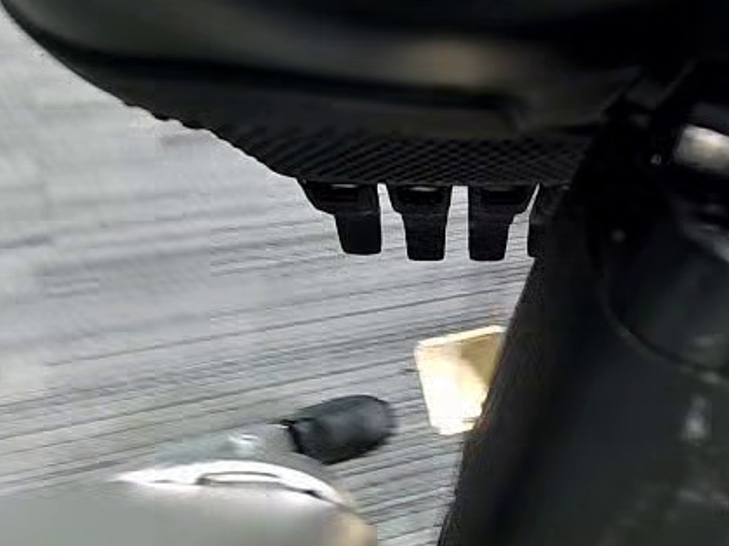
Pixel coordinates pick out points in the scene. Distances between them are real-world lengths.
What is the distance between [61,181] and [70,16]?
68.5 centimetres

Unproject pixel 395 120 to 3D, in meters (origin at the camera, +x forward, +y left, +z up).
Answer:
(0.064, -0.004, 0.018)

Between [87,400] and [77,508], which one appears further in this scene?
[87,400]

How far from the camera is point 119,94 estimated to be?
6.9 cm

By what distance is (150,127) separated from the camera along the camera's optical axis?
692mm

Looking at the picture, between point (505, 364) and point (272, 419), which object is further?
point (272, 419)

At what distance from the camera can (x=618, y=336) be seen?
4.2 cm

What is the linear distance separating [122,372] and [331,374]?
8.47 inches

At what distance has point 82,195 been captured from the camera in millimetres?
666

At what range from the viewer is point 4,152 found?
680 millimetres

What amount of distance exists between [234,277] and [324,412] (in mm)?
187

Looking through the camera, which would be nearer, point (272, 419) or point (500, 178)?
point (500, 178)

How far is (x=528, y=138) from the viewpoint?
0.066 m

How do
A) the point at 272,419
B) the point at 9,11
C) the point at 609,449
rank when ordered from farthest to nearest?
1. the point at 272,419
2. the point at 9,11
3. the point at 609,449

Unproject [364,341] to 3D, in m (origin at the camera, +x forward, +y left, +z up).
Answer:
(0.611, -0.001, -0.080)

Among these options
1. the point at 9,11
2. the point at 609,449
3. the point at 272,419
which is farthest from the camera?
the point at 272,419

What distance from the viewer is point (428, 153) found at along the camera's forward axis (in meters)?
0.079

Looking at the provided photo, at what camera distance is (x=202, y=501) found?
0.269 ft

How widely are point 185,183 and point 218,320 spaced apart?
6.65 inches

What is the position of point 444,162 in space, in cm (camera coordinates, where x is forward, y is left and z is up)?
(8.0, -1.2, 1.6)

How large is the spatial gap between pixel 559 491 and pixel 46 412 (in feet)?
2.150

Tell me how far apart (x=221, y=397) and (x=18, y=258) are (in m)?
0.263

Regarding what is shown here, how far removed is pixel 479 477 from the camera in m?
0.059
